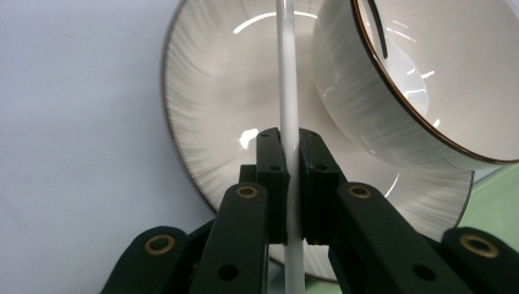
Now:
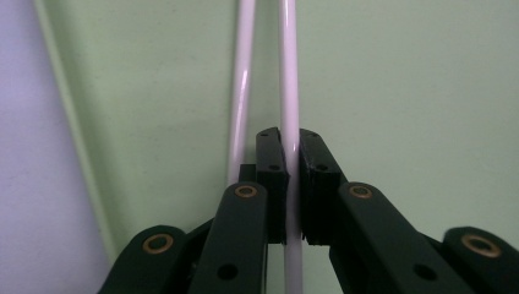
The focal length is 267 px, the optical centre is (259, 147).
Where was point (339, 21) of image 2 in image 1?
out of view
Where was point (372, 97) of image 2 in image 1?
out of view
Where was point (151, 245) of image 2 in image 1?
on the gripper
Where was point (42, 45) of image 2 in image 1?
out of view
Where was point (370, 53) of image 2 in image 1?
out of view
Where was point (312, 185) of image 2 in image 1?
on the gripper
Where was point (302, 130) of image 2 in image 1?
on the gripper
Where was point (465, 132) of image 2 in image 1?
out of view
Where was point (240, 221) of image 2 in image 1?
on the gripper
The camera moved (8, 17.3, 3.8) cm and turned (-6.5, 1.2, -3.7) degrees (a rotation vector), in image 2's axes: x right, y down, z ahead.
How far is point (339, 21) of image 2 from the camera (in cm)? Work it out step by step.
Match in image 1: out of view, so can't triangulate
Depth ≈ 13.8 cm
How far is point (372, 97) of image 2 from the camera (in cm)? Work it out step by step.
Match in image 1: out of view, so can't triangulate
Depth ≈ 13.9 cm
